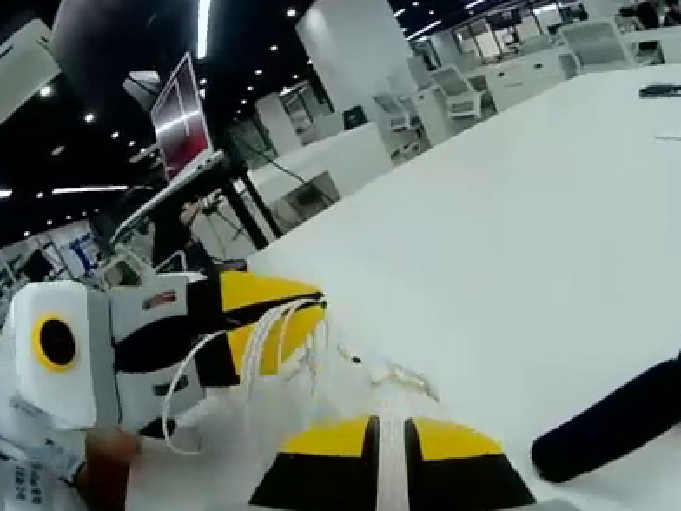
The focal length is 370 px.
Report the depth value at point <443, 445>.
Approx. 3.7 inches
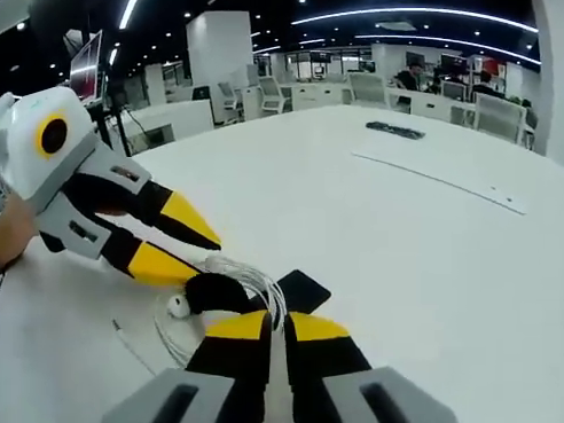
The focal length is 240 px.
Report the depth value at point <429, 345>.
Approx. 5.4 inches
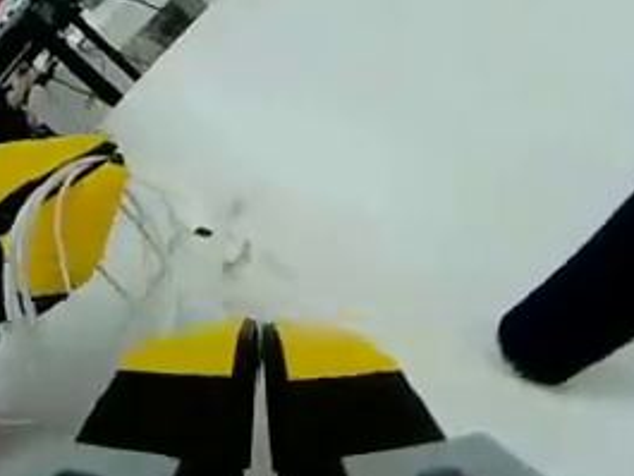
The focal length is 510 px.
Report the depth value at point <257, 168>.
Approx. 12.8 inches
